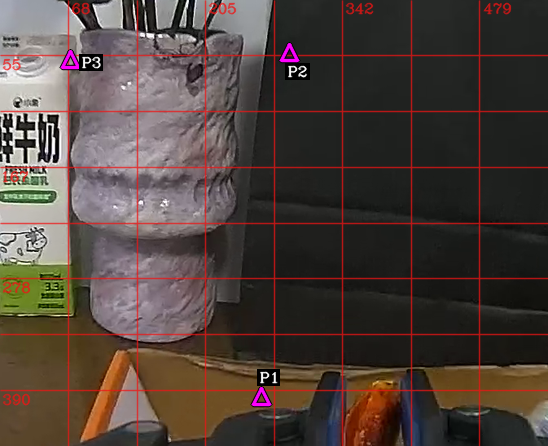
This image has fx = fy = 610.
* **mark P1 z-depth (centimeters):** 34.6
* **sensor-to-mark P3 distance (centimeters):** 46.5
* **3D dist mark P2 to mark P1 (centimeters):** 22.9
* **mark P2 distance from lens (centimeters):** 41.1
